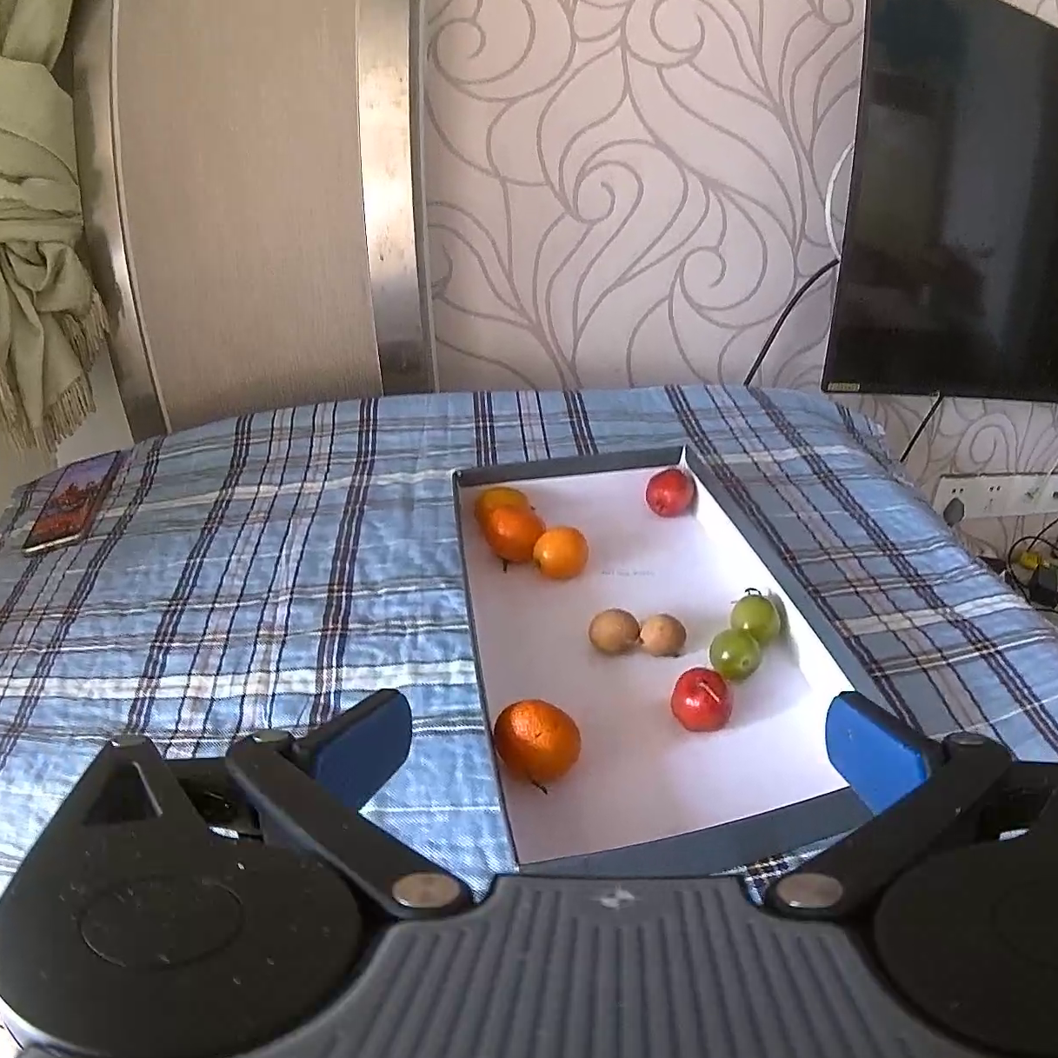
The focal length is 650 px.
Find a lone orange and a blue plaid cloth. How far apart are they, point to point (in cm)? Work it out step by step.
Lone orange: at (536, 740), depth: about 26.0 cm
Blue plaid cloth: at (230, 609), depth: about 37.2 cm
Difference across the image: about 22.5 cm
Depth difference = 37.2 - 26.0 = 11.2 cm
Distance = sqrt(difference across the image^2 + depth difference^2) = sqrt(22.5^2 + 11.2^2) = 25.1 cm
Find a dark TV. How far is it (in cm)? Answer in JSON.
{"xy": [1032, 244], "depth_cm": 63.9}
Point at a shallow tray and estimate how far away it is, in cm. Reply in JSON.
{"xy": [689, 838], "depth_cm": 22.0}
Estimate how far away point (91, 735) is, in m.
0.274
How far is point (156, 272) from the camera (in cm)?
52.7
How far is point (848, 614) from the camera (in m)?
0.391
